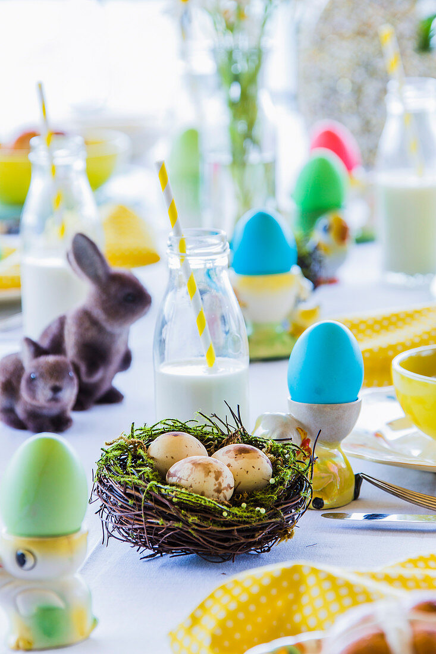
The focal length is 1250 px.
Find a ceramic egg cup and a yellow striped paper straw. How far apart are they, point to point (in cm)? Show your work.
Ceramic egg cup: at (329, 449), depth ~ 72.2 cm
Yellow striped paper straw: at (187, 267), depth ~ 75.8 cm
Difference across the image ~ 13.5 cm
Depth difference = 75.8 - 72.2 = 3.6 cm
Straight-line distance = sqrt(difference across the image**2 + depth difference**2) = sqrt(13.5**2 + 3.6**2) = 14.0 cm
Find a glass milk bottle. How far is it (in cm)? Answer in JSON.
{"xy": [55, 231], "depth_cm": 99.9}
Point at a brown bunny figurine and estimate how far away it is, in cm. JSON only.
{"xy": [97, 324], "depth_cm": 86.4}
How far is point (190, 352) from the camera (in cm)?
78.5
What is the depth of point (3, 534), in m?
0.590
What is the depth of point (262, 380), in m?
0.936
